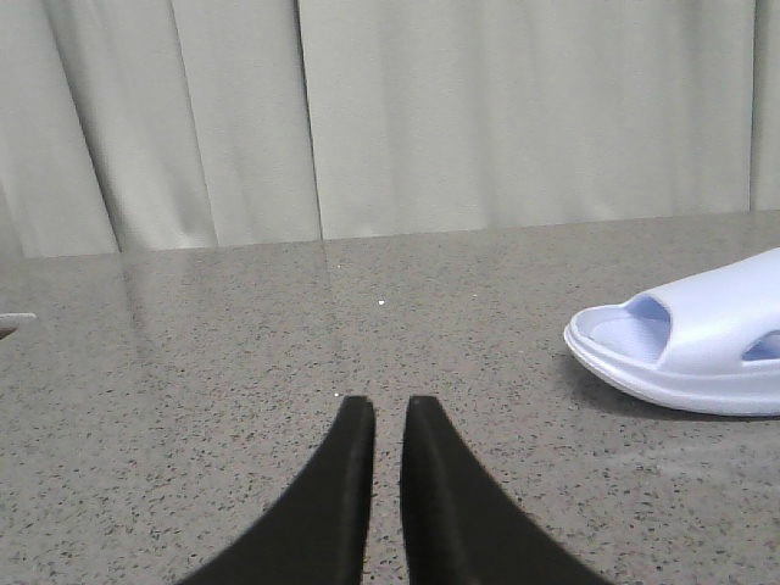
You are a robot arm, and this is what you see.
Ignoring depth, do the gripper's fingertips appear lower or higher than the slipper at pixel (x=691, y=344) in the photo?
Lower
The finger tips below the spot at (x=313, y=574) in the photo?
No
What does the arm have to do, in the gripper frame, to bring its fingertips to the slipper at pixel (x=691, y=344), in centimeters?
Right by 14.3 cm; down by 6.1 cm; forward by 15.4 cm
